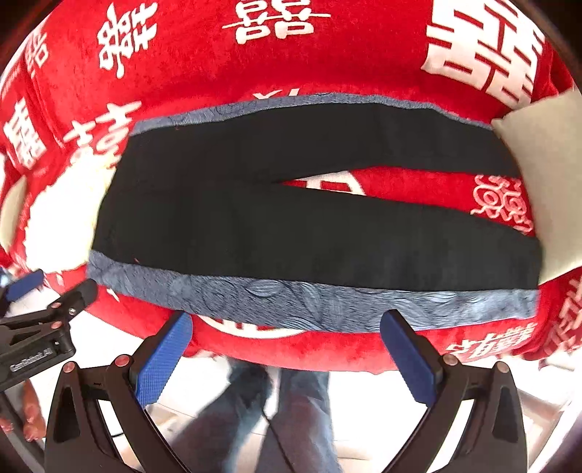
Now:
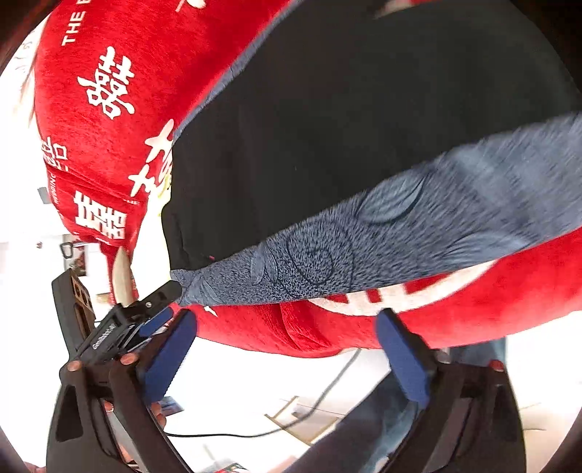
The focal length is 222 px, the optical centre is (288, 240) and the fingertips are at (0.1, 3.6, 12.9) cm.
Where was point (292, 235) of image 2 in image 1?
[208, 281]
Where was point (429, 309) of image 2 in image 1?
[266, 341]
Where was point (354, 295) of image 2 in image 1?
[228, 322]
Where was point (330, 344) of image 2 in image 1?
[200, 344]
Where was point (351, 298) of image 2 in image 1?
[225, 322]
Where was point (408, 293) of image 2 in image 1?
[257, 329]
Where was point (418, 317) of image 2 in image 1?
[259, 343]
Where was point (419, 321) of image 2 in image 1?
[259, 345]
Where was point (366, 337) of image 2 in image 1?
[226, 346]
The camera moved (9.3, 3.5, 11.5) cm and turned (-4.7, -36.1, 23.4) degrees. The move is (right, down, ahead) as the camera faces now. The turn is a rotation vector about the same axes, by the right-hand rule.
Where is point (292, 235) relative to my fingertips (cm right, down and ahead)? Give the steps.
Match in image 1: (208, 281)
Lens distortion: small
Corrected for the turn = (208, 281) rotated by (4.7, 36.1, -23.4) degrees = (368, 261)
Disparity in x = 368 - 292 = 76 px
Pixels from centre = 368 - 288 = 80 px
Depth = (focal length × move right - pixels from centre × move ahead) / disparity = (222 × 9.3 - 80 × 11.5) / 76 = (2064.6 - 920) / 76 = 1144.6 / 76 = 15.1 cm
Right of the camera = (x - centre x) × depth / focal length = (292 - 288) × 15.1 / 222 = 0.3 cm
Down from the camera = (y - centre y) × depth / focal length = (235 - 240) × 15.1 / 222 = -0.3 cm
Offset = (right, down, depth) - fingertips = (0.3, -0.3, 15.1) - (0.1, 3.6, 12.9) = (0.2, -3.9, 2.2) cm
Between the fingers? no
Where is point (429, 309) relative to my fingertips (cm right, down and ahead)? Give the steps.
Match in image 1: (266, 341)
Lens distortion: too large to triangulate
Depth ≈ 12.2 cm
Right of the camera ≈ 9.4 cm
Down from the camera ≈ 4.7 cm
Offset = (right, down, depth) - fingertips = (9.4, 4.7, 12.2) - (0.1, 3.6, 12.9) = (9.3, 1.1, -0.7) cm
Between the fingers? no
